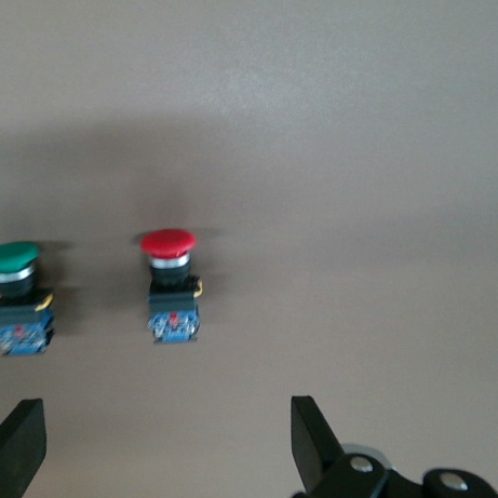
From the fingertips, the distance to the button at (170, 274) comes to 5.5 inches.
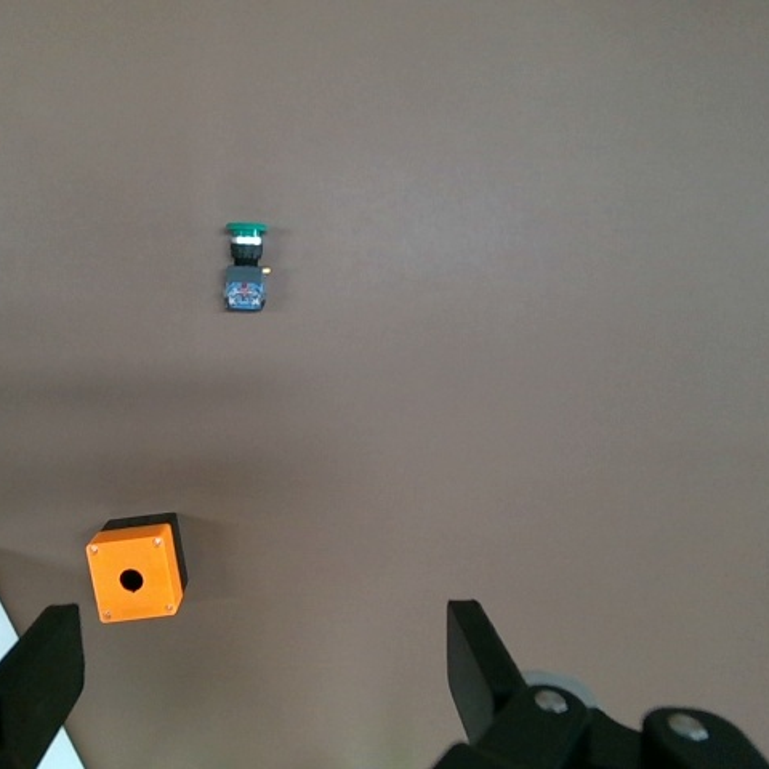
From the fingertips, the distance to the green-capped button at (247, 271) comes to 17.0 inches.
